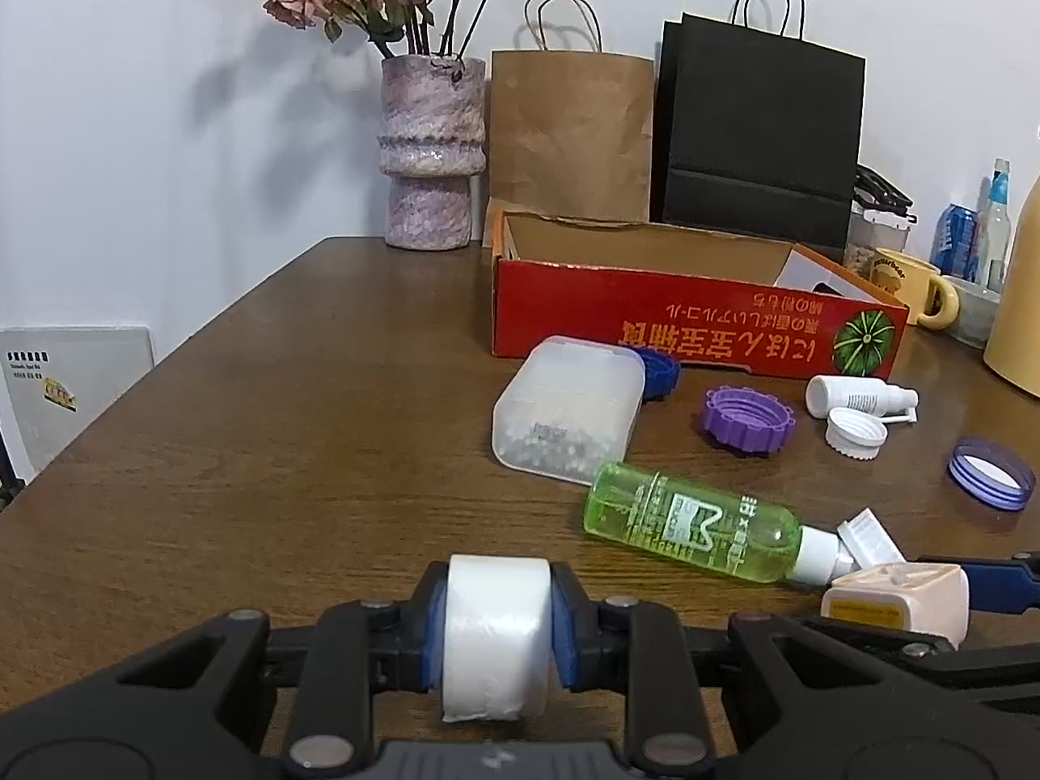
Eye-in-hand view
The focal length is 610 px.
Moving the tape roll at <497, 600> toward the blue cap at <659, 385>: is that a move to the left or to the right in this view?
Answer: Right
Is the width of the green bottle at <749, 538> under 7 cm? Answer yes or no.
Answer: Yes
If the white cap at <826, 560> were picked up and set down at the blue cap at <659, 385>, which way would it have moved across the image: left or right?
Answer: Left
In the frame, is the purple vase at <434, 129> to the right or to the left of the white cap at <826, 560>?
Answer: Left
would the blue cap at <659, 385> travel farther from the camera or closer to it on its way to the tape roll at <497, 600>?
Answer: Closer
